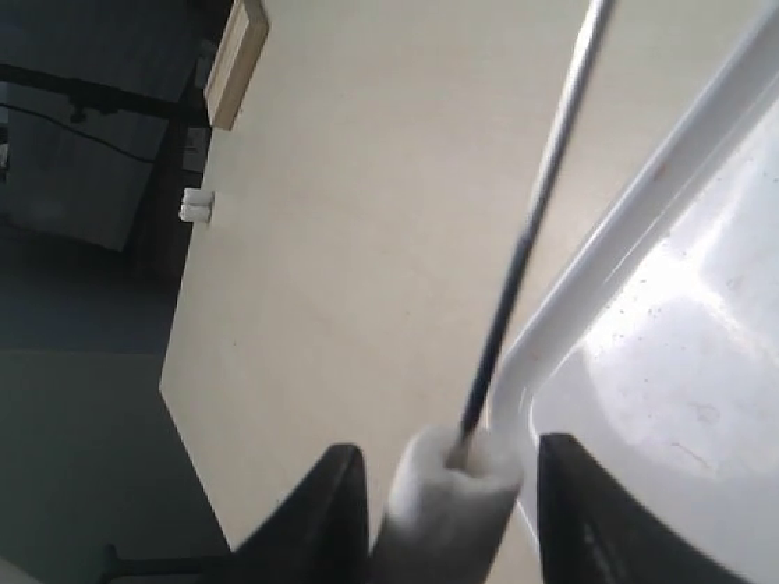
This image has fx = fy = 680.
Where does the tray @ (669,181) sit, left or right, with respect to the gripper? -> right
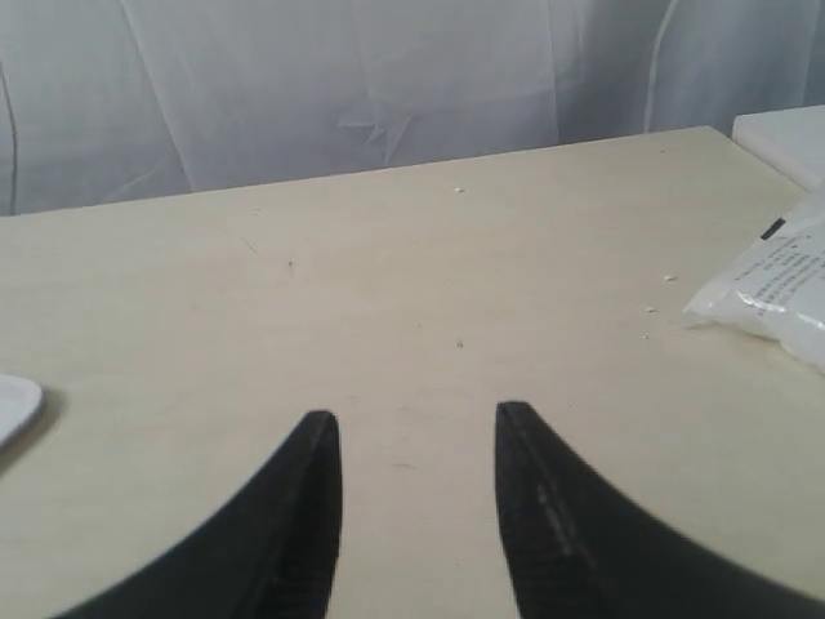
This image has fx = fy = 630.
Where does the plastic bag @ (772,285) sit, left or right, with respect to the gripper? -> right
